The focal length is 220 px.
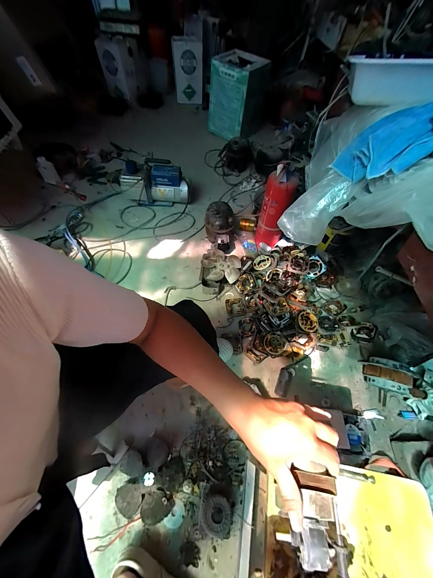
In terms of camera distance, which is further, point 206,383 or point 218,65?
point 218,65

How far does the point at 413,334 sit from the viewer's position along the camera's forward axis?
84.7 cm

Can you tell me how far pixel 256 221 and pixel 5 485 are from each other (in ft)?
3.844

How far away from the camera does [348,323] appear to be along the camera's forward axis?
3.080ft

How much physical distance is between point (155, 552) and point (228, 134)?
7.100ft

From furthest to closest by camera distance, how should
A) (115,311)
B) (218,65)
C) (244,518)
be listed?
(218,65), (244,518), (115,311)

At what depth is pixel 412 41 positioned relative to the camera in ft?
2.647

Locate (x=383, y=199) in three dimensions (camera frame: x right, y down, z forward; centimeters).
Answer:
(31.1, -16.7, 41.8)

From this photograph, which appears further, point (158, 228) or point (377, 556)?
point (158, 228)

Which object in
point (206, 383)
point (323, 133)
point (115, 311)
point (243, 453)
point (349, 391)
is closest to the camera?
point (115, 311)

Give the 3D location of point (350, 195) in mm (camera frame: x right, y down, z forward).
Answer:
(310, -216, 520)

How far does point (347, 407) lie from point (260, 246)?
0.757m

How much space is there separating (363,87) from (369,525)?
79.3 cm

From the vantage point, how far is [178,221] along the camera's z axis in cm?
125.5

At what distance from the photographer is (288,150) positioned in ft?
4.615

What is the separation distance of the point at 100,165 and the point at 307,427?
5.791ft

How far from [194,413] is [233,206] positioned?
1.125 m

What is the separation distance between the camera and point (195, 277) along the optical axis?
1044 mm

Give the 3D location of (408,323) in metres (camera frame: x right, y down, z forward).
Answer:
(0.730, 0.131, 0.853)

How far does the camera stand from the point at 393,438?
0.738 meters

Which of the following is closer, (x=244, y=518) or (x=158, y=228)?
(x=244, y=518)

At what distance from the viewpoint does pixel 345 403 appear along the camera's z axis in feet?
2.610

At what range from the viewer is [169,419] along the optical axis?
760 millimetres
